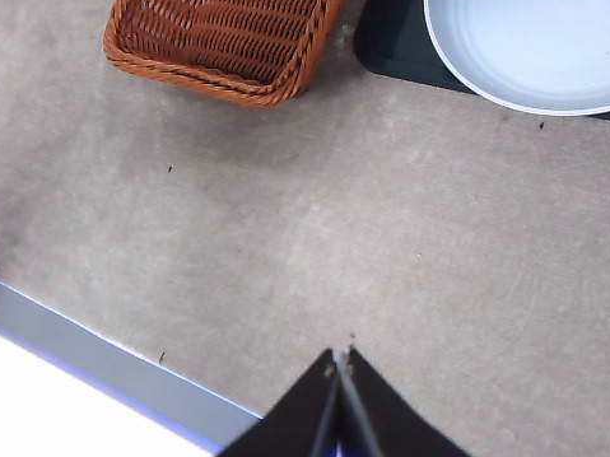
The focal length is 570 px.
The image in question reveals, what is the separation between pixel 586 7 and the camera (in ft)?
1.24

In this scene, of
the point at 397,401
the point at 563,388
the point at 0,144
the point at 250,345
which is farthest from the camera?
the point at 0,144

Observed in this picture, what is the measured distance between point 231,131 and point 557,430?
330 millimetres

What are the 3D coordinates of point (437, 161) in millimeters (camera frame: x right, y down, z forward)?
(94, -48, 403)

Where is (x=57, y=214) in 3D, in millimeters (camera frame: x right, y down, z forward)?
(-228, -12, 550)

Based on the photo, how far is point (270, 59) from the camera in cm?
46.9

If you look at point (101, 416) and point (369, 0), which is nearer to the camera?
point (369, 0)

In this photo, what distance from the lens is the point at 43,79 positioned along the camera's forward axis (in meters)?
0.60

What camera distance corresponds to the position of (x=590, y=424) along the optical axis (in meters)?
0.32

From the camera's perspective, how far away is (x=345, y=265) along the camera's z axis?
414 millimetres

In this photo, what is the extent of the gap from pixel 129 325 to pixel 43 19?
0.35 metres

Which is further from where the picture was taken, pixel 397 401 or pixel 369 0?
pixel 369 0

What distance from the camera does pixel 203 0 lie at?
1.695 ft

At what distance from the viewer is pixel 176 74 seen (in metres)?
0.43

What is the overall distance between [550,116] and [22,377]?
1.611 feet

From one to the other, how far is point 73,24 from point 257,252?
1.091 feet

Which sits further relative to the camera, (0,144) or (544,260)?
(0,144)

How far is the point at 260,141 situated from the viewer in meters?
0.47

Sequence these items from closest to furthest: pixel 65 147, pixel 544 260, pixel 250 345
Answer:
pixel 544 260 → pixel 250 345 → pixel 65 147

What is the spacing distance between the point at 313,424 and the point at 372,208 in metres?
0.33

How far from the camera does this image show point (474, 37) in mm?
403

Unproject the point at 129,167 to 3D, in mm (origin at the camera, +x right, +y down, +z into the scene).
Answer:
(-156, -54, 526)

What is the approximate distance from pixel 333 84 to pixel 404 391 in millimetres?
239
